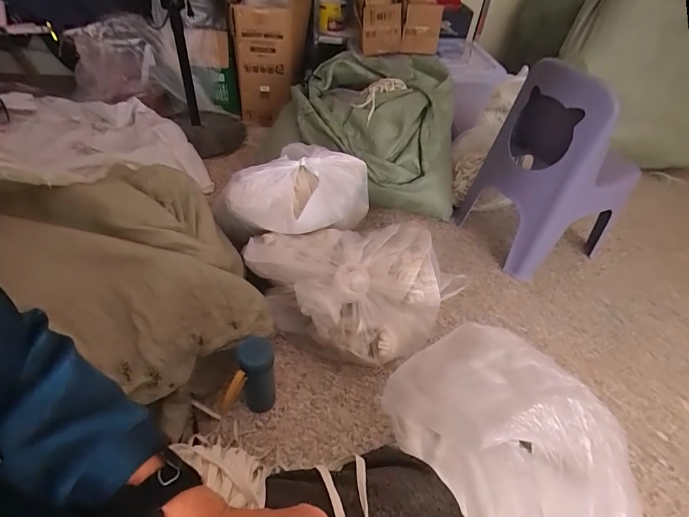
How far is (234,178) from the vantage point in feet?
2.918

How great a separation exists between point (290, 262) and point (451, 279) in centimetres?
47.4

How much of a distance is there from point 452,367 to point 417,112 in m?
0.801

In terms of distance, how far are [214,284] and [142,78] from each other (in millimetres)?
1190

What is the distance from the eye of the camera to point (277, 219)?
0.868 metres

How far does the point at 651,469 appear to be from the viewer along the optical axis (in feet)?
2.676

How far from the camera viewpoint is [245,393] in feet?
2.789

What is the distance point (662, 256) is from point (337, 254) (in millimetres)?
1197

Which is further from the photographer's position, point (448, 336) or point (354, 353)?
point (354, 353)

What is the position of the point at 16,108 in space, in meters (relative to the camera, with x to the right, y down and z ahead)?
(-1.321, -0.602, 1.522)

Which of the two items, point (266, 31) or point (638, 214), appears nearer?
point (266, 31)

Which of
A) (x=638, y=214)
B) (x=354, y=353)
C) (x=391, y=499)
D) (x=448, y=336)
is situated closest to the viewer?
(x=391, y=499)

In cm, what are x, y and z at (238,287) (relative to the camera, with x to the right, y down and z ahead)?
(-21.2, 5.8, 75.7)

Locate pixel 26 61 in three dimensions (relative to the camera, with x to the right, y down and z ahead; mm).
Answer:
(-1590, -989, 1895)

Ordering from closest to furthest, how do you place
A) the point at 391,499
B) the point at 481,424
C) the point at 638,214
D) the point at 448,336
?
the point at 391,499
the point at 481,424
the point at 448,336
the point at 638,214

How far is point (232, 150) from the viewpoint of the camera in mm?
1528

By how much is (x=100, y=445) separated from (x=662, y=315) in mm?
1388

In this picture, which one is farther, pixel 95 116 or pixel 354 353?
pixel 95 116

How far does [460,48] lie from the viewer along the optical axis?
151.1 centimetres

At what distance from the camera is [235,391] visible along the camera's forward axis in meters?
0.716

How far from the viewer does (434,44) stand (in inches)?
52.82

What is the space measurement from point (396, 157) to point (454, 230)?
323mm

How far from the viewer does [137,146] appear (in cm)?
140.4
